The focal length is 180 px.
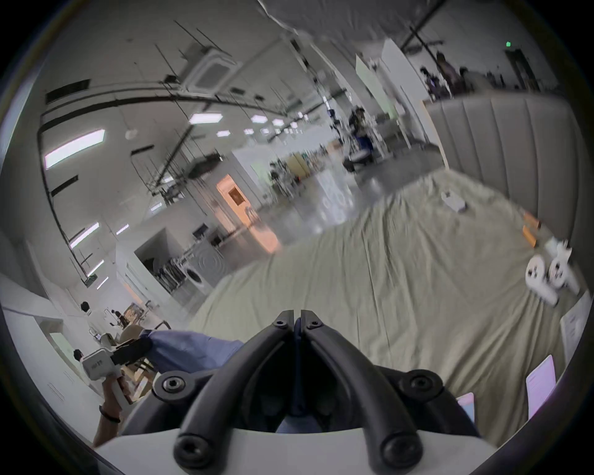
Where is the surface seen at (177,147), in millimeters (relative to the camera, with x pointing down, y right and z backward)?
(-2879, -3846, -4280)

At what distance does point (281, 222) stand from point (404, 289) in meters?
3.79

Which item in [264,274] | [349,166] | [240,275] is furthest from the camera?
[349,166]

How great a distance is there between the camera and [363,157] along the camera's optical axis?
11.342ft

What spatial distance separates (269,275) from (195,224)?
7.66 metres

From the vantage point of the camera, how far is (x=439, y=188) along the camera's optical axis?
0.63 meters

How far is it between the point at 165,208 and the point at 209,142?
3.62m

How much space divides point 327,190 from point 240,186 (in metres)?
4.80

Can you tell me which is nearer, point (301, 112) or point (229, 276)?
point (229, 276)

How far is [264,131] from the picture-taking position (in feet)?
22.61

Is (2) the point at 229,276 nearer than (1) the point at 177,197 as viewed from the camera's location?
Yes

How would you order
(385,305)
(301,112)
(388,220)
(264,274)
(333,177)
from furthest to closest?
(301,112)
(333,177)
(264,274)
(388,220)
(385,305)

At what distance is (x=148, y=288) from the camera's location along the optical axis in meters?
5.36

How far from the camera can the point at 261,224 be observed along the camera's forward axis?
5.51 meters

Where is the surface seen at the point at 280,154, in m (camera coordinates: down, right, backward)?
(-3.689, -0.732, -7.222)

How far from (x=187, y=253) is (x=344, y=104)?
728.4 cm

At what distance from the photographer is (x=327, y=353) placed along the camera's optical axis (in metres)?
0.07

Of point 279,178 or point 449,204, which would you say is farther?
point 279,178

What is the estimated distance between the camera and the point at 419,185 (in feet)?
2.50

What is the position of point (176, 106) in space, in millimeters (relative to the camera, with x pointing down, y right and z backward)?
(-4369, -4014, -3826)

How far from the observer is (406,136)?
269.7cm

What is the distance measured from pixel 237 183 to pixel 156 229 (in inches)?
161.11

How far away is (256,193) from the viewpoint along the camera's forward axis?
7292 millimetres
